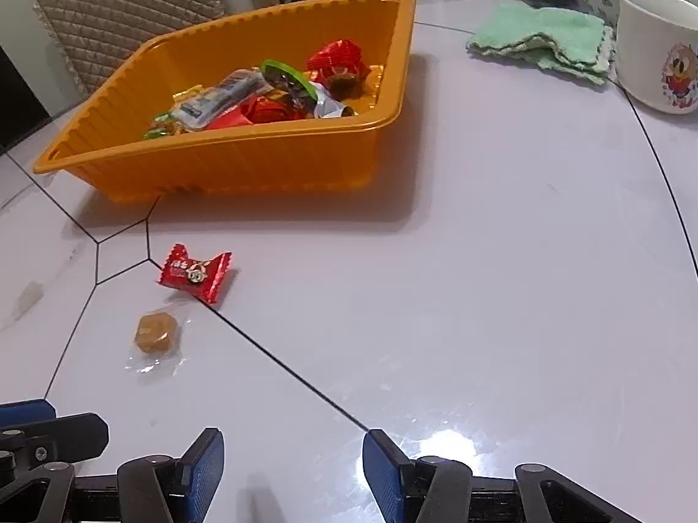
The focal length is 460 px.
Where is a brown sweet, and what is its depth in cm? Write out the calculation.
Pixel: (156, 329)
Endpoints: (151, 353), (160, 311)
Size in the image = √((160 - 151)² + (353 - 311)²) = 43 px
Actual size ≈ 2.4 cm
Distance = focal length × actual size / size in the image = 460 × 2.4 / 43 = 25.7 cm
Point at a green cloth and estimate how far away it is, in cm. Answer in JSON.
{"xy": [571, 42], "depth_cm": 27.2}
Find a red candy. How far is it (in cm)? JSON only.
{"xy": [200, 277], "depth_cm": 25.4}
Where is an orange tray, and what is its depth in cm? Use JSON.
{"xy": [258, 161], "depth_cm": 26.7}
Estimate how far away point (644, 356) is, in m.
0.172
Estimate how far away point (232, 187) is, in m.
0.306
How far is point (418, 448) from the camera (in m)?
0.188
